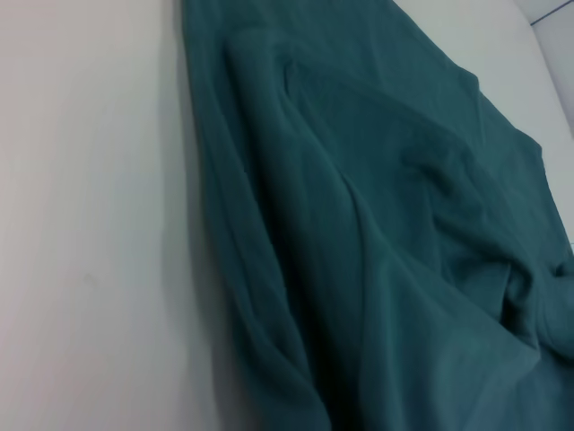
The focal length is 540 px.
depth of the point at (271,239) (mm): 226
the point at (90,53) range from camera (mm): 202
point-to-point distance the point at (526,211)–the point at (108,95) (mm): 462
